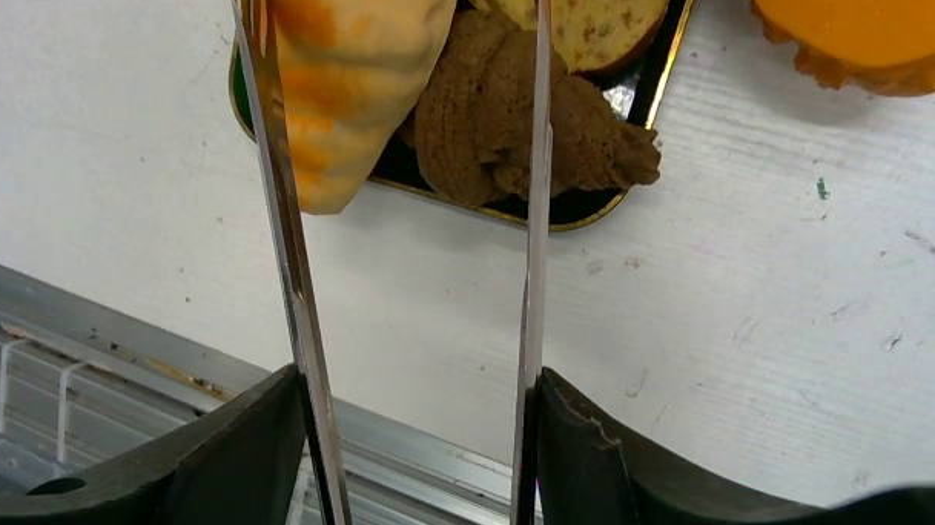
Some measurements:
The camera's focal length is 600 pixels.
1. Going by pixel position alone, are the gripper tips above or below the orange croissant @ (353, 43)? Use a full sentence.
In the camera image, the gripper tips are below the orange croissant @ (353, 43).
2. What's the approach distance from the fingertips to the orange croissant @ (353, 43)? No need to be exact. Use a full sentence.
The gripper's remaining advance to be level with the orange croissant @ (353, 43) is 0.09 m.
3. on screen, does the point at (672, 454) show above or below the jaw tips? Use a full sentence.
In the photo, the point at (672, 454) is below the jaw tips.
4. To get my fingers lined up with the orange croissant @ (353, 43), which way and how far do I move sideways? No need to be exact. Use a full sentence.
The lateral offset of the orange croissant @ (353, 43) from the gripper fingertips is 0.02 m to the left.
